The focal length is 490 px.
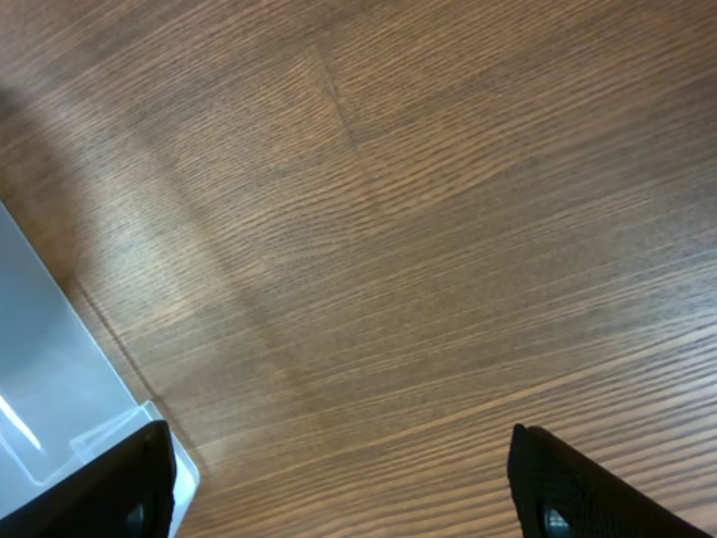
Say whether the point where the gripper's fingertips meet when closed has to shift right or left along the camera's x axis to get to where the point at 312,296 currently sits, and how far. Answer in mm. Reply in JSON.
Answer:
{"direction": "left", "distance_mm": 26}

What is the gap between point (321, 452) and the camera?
30.7cm

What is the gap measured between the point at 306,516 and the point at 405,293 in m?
0.168

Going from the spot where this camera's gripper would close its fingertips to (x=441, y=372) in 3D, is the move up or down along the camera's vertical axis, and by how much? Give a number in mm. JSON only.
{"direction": "down", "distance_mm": 26}

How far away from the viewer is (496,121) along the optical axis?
0.807 ft

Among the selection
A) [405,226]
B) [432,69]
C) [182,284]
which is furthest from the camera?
[182,284]

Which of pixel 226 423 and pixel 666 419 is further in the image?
pixel 226 423

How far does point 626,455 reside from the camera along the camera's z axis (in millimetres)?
280

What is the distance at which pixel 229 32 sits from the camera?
253 millimetres

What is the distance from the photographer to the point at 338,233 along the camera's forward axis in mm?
271

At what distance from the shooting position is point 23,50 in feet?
0.887

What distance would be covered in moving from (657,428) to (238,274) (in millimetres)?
256

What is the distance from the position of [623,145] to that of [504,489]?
0.208 metres

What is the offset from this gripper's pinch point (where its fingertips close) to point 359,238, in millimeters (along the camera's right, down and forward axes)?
(1, -52, 175)

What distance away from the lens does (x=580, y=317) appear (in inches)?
10.42

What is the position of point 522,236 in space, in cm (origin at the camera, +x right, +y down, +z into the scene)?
(8.7, -1.7, 25.8)

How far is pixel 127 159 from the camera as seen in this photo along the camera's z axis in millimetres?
278

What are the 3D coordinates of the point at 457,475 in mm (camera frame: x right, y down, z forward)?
(61, 127, 298)

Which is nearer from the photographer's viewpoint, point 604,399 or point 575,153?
point 575,153

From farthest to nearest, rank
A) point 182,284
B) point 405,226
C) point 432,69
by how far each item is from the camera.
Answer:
point 182,284 → point 405,226 → point 432,69

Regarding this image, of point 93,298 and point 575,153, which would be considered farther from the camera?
point 93,298

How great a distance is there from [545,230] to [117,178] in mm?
244

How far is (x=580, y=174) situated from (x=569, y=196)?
0.012m

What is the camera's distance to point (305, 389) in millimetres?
298

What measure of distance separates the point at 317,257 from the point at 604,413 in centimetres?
18.6

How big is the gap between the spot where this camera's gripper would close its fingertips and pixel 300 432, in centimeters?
22.4

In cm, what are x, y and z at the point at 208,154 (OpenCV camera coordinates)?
(-8.4, -6.4, 27.1)
